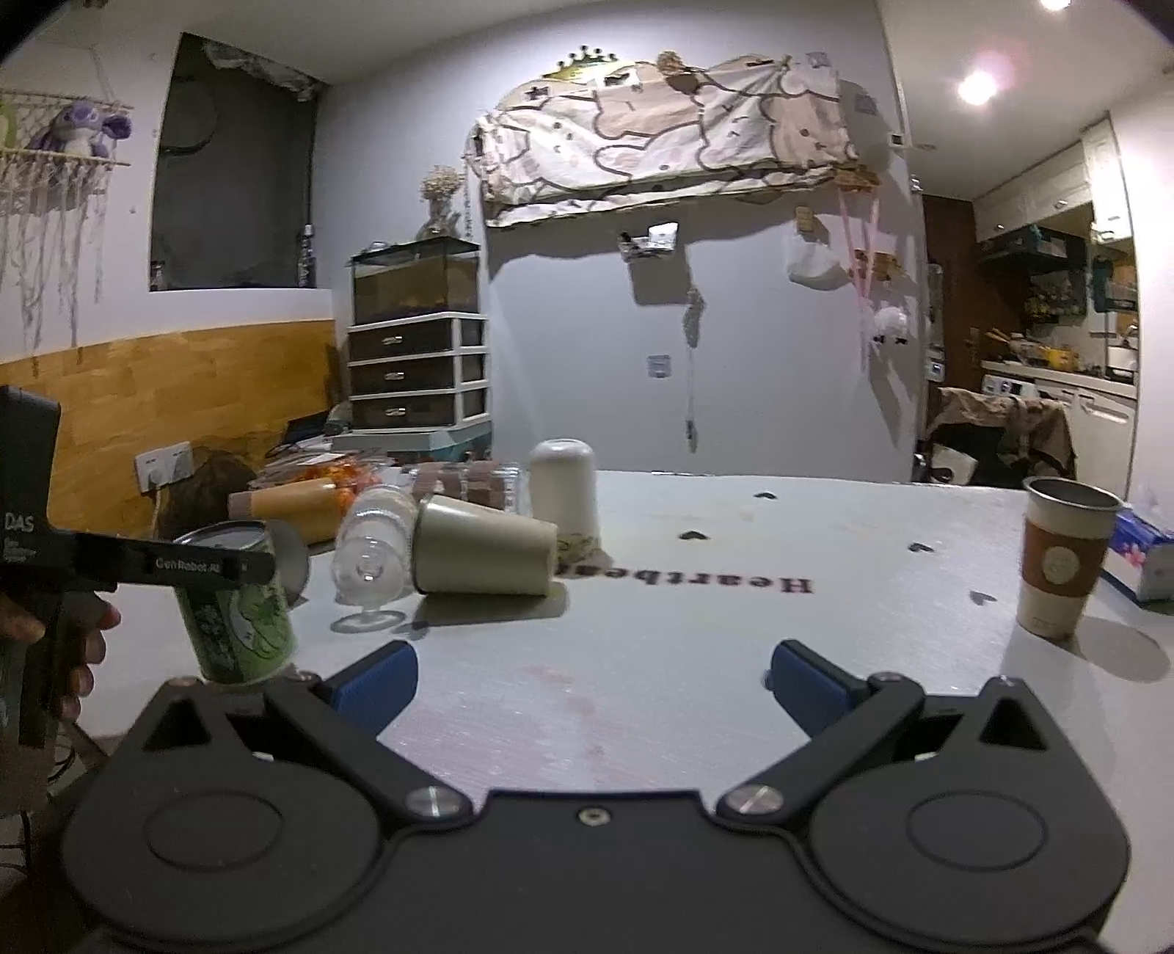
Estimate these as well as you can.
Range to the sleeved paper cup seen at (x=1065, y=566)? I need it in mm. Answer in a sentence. The camera sees the sleeved paper cup seen at (x=1065, y=566) at a depth of 266 mm.
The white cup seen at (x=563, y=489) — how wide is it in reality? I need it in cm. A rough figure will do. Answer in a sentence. The width of the white cup seen at (x=563, y=489) is 6 cm.
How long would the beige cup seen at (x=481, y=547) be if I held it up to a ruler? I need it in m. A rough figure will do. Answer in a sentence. At its longest, the beige cup seen at (x=481, y=547) measures roughly 0.11 m.
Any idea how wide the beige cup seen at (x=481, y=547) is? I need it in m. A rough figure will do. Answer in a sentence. The beige cup seen at (x=481, y=547) is roughly 0.07 m across.
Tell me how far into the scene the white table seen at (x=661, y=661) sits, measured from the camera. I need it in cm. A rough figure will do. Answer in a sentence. The white table seen at (x=661, y=661) sits 33 cm from the camera.
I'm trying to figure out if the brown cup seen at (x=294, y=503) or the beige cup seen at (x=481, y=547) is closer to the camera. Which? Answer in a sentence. Of the two, the brown cup seen at (x=294, y=503) and the beige cup seen at (x=481, y=547), the one nearest the camera is the beige cup.
